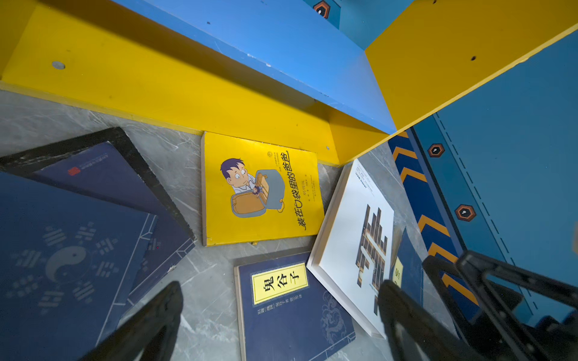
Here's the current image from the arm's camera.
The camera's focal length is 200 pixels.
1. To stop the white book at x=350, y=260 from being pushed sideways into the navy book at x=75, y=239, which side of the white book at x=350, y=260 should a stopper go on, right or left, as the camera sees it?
left
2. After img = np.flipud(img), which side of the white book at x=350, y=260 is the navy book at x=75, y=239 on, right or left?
left
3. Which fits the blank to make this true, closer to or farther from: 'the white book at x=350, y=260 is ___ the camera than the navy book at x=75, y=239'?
farther from
